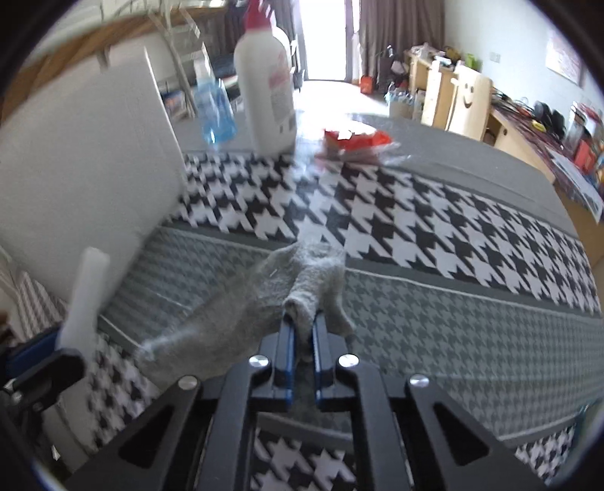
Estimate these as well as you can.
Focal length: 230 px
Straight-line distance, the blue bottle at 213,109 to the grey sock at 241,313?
27.8 cm.
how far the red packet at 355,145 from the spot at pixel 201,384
23.3 cm.
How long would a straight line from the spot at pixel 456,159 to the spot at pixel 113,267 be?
39.6 cm.
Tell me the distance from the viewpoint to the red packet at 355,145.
21.2 cm.
